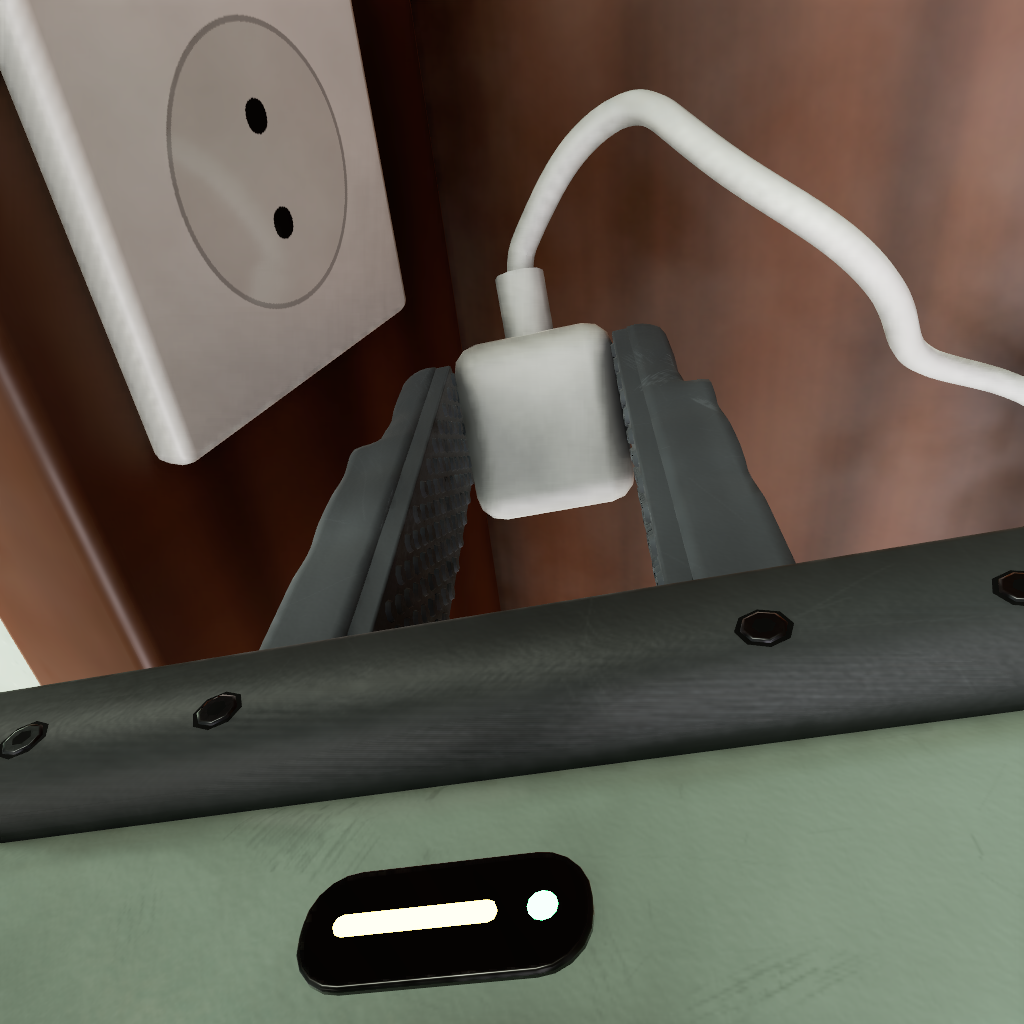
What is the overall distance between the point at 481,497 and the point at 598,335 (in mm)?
44

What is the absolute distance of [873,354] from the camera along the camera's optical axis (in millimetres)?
211

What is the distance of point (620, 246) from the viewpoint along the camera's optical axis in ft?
0.724

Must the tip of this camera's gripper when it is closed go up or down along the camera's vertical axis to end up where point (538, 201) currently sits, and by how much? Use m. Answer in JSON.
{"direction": "up", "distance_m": 0.039}

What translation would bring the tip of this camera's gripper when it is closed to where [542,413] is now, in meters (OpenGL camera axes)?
(0.000, -0.005, 0.010)

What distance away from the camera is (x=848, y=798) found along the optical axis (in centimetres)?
5.1

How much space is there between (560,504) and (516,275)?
0.051 metres

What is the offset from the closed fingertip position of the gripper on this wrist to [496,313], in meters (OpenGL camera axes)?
(-0.011, 0.035, -0.063)

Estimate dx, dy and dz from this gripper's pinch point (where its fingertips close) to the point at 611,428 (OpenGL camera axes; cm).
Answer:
(1.5, -0.9, 1.1)

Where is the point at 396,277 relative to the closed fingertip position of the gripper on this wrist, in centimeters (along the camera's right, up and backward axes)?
(-3.5, 3.1, -1.4)

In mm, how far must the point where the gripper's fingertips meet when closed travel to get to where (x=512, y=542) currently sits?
120

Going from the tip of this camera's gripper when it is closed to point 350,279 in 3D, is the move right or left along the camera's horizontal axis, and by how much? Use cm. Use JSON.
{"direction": "left", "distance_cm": 4.3}

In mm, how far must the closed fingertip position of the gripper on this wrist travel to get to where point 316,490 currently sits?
59

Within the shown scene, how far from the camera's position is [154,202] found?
12.9 centimetres

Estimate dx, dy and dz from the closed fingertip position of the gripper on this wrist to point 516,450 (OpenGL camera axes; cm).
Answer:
(-0.6, -1.3, 0.9)

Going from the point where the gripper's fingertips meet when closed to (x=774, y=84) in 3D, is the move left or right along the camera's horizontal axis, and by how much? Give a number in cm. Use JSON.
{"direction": "right", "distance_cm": 5.4}

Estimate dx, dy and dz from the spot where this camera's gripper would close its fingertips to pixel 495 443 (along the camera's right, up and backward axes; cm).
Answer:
(-1.0, -1.2, 0.9)

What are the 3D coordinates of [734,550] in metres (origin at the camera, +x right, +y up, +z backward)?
(0.027, -0.005, -0.095)

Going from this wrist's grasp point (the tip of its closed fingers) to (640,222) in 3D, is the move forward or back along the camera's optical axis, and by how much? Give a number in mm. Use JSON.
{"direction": "forward", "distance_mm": 31}

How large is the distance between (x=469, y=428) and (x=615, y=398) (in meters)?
0.033
